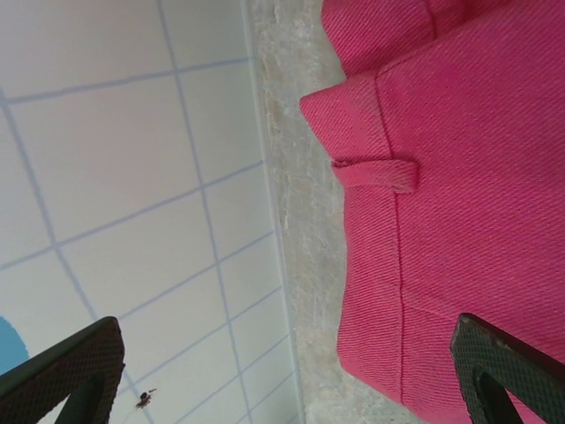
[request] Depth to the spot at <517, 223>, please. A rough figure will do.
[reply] The camera is separated from the spot at <517, 223> by 5 in.
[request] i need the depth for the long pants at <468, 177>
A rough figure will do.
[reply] The distance from the camera to the long pants at <468, 177> is 5 in.
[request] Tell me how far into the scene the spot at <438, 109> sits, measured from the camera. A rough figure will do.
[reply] In this image, the depth of the spot at <438, 109> is roughly 5 in.
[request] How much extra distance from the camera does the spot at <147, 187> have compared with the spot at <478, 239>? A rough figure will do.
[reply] The distance from the camera to the spot at <147, 187> minus the distance to the spot at <478, 239> comes out to 4 in.
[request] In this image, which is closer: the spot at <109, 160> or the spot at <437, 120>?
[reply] For the spot at <109, 160> versus the spot at <437, 120>, closer to the camera is the spot at <437, 120>.
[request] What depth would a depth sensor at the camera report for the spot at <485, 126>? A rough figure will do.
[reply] Relative to the camera, the spot at <485, 126> sits at a depth of 5 in.
